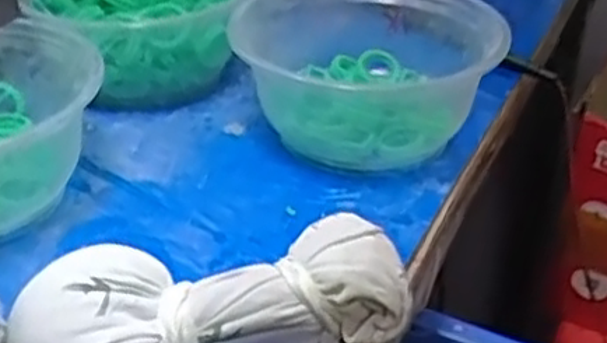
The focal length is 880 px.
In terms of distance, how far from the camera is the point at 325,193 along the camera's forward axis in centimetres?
41.6

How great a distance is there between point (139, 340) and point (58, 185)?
0.448ft

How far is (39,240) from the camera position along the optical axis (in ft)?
1.262

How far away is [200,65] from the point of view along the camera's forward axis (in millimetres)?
476

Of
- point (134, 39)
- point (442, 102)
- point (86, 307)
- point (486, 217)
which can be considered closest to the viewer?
point (86, 307)

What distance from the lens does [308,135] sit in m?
0.420

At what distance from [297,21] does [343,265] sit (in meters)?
0.209

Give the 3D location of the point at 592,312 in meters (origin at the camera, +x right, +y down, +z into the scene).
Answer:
(0.243, 0.119, 0.731)

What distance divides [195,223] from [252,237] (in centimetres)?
2.8

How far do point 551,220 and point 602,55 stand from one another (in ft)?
1.137

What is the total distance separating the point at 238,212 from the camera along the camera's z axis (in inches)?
15.84

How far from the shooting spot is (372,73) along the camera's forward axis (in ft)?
1.588

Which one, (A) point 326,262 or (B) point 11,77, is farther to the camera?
(B) point 11,77

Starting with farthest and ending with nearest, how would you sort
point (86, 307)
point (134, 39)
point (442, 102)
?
1. point (134, 39)
2. point (442, 102)
3. point (86, 307)

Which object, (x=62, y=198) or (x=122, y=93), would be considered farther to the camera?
(x=122, y=93)

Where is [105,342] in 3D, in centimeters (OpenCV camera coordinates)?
(-6.3, 5.5, 28.1)

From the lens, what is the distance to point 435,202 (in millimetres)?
412

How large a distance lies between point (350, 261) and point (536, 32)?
428 millimetres

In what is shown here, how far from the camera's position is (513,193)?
2.175 ft

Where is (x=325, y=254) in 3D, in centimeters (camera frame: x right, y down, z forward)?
(0.8, 2.9, 30.8)

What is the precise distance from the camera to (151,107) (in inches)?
18.73

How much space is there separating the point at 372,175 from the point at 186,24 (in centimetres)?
12.8

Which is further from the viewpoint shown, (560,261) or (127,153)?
(560,261)
